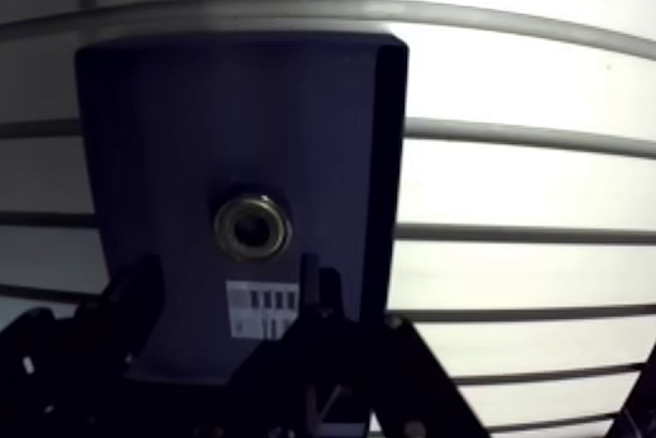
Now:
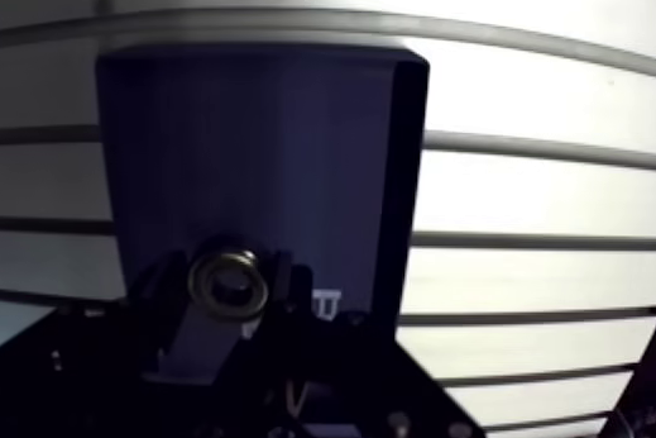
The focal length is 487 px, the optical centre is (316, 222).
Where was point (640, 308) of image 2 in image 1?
[645, 305]
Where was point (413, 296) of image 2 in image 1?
[405, 292]
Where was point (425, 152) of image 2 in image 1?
[407, 141]
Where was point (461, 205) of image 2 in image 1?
[453, 196]
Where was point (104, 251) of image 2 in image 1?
[88, 244]
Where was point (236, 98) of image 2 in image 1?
[216, 87]
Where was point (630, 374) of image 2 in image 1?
[637, 374]
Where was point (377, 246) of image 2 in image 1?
[364, 239]
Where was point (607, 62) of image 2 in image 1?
[605, 46]
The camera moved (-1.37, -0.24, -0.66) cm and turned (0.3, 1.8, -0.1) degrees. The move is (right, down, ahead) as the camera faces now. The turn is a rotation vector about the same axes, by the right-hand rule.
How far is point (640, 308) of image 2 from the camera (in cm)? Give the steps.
In image 1: (645, 305)
Lens distortion: too large to triangulate
Depth ≈ 26.3 cm
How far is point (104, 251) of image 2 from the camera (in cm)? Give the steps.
In image 1: (88, 244)
Lens distortion: too large to triangulate
Depth ≈ 23.5 cm
